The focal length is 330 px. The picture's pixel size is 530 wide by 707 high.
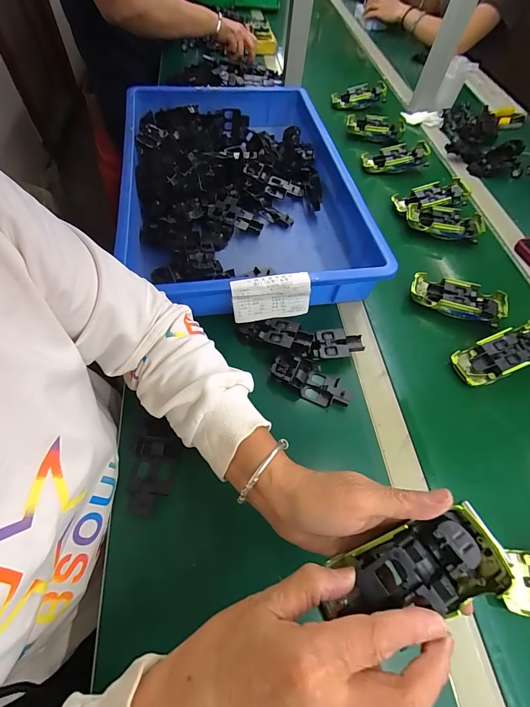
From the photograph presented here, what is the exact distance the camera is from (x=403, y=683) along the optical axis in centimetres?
17.4

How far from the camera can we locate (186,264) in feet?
1.556

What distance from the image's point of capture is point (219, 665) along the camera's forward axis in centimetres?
18.2

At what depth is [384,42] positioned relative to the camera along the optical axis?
49.46 inches

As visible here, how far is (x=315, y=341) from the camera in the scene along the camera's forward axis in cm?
43.5

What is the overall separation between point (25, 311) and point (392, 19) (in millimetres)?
1619

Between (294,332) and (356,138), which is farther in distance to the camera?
(356,138)

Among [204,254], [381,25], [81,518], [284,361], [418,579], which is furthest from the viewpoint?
[381,25]

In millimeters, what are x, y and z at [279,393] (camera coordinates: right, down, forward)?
(18, 51, 420)

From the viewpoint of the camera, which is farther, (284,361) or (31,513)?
(284,361)

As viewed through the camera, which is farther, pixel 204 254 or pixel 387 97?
pixel 387 97

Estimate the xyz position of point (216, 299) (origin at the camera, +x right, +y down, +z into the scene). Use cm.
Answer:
(-6.3, -6.9, 41.8)

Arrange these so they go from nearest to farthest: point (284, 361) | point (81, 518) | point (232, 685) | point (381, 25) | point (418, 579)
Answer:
point (232, 685) < point (418, 579) < point (81, 518) < point (284, 361) < point (381, 25)

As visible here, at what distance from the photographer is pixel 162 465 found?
0.361m

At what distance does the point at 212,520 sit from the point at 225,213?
0.444m

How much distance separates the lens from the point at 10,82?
1.484 metres

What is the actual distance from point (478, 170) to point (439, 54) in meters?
0.284

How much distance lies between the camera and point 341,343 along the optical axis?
1.412 ft

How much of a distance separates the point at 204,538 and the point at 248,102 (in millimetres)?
800

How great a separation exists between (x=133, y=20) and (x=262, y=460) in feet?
3.282

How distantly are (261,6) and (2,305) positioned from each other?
1.652m

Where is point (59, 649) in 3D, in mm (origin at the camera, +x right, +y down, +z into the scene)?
(-201, 290, 322)

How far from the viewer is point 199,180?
517 millimetres
